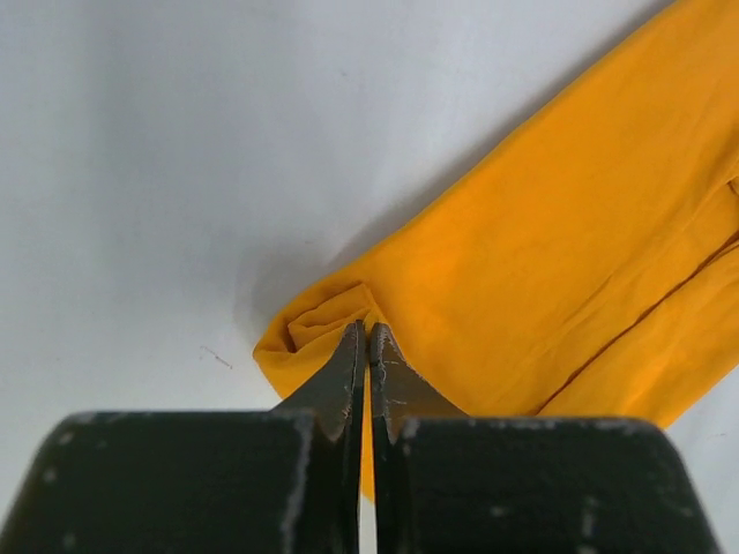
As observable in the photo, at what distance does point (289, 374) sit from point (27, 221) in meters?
0.094

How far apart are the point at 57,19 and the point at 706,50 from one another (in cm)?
25.8

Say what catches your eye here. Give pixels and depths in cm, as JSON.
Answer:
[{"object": "cloth", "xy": [543, 255], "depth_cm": 21.0}]

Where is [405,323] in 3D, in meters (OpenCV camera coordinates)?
(0.014, 0.018, 0.190)

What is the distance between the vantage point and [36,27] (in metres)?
0.118

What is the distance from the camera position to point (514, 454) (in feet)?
0.108

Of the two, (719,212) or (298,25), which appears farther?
(719,212)

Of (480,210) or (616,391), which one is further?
(616,391)

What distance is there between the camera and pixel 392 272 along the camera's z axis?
0.179 m

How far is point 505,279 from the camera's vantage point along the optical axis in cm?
20.5

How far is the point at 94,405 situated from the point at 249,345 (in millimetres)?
56

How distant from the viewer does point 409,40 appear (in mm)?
158

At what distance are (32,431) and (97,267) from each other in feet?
0.201

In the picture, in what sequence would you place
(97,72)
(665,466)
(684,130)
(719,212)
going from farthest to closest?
(719,212)
(684,130)
(97,72)
(665,466)

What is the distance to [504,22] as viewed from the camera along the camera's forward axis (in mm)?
170

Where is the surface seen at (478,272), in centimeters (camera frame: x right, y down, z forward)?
(4.6, -0.3, 19.8)

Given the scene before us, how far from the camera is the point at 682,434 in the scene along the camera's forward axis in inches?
12.90

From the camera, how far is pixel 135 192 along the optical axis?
139mm
